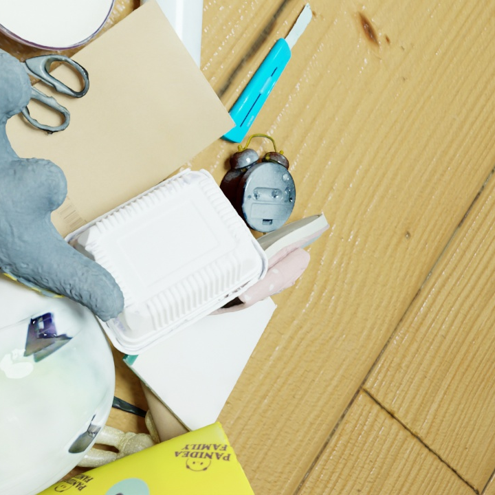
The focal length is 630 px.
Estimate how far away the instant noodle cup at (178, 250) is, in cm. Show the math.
Edge pixels: (100, 324), (255, 239)
True size across the view ~ 16.7 cm
Size in the image = sqrt((255 - 100)**2 + (324 - 239)**2) = 177 px
Distance from the camera = focal length * true size / size in the image = 630 * 16.7 / 177 = 59.4 cm
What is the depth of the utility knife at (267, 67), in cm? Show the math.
Edge pixels: (306, 4), (227, 141)
True size across the view ~ 18.9 cm
Size in the image = sqrt((306 - 227)**2 + (141 - 4)**2) = 158 px
Distance from the camera = focal length * true size / size in the image = 630 * 18.9 / 158 = 75.4 cm
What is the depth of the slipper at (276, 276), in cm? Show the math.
Edge pixels: (212, 314), (325, 217)
True size across the view ~ 17.0 cm
Size in the image = sqrt((325 - 212)**2 + (314 - 217)**2) = 149 px
Distance from the camera = focal length * true size / size in the image = 630 * 17.0 / 149 = 71.9 cm
